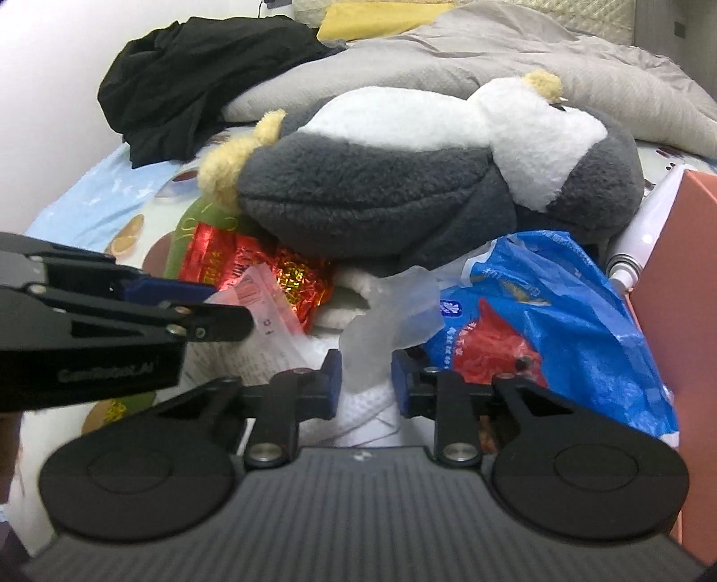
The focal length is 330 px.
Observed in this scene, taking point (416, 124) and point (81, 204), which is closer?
point (416, 124)

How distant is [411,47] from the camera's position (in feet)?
1.879

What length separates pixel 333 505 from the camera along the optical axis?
43 mm

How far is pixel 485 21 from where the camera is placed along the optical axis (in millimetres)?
658

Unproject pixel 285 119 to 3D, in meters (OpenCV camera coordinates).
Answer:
(-0.068, -0.135, 0.260)

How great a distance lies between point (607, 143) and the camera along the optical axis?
157 mm

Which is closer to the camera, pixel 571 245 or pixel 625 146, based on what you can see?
pixel 571 245

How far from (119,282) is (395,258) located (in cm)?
15.7

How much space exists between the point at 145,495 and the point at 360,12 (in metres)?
1.718

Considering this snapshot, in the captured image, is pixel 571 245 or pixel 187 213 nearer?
pixel 571 245

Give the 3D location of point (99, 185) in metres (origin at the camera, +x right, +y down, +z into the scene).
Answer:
(-0.519, -0.177, 0.481)

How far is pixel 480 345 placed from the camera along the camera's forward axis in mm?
138

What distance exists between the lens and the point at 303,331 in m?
0.186

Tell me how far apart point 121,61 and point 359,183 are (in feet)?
2.087

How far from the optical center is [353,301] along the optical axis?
20.2cm

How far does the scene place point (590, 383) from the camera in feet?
0.333

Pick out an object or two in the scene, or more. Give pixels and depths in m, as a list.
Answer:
- blue plastic bag (560, 305): 0.118 m

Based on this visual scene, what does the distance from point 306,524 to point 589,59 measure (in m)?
0.642
